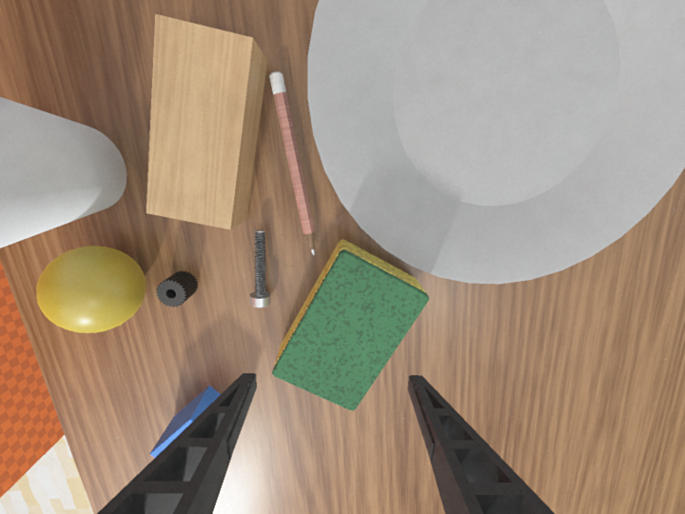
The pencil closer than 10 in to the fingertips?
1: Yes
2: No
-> 1
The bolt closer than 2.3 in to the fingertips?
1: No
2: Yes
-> 1
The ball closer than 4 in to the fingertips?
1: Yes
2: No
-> 2
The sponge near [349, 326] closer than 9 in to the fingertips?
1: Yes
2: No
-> 1
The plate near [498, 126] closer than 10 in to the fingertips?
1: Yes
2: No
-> 1
